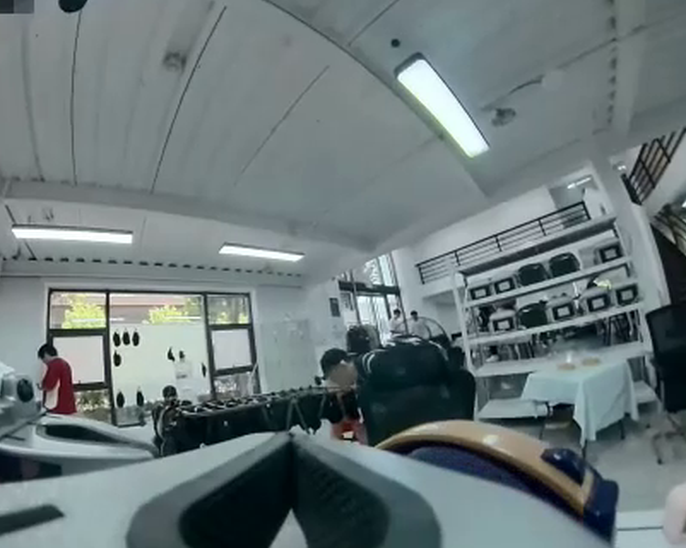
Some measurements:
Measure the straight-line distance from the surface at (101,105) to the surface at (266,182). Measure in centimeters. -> 155.2 cm
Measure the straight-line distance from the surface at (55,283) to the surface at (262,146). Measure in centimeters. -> 365.4 cm
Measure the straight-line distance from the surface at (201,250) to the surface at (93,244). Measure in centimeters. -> 148.3 cm
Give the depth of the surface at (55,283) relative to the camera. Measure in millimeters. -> 2377 mm
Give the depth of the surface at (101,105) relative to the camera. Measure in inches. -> 43.9 in
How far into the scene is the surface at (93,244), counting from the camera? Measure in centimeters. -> 237.8 cm
